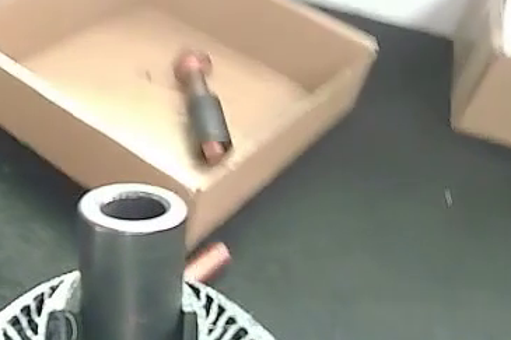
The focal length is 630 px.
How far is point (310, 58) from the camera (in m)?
0.35
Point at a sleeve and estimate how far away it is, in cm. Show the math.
Location: (133, 267)
Endpoints: (82, 291), (181, 292)
Span in the image = √((181 - 82)² + (292 - 291)²) = 99 px
Actual span ≈ 1.9 cm
Depth = focal length · actual span / span in the image = 630 · 1.9 / 99 = 12.1 cm
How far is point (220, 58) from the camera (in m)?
0.37
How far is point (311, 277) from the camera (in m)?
0.27
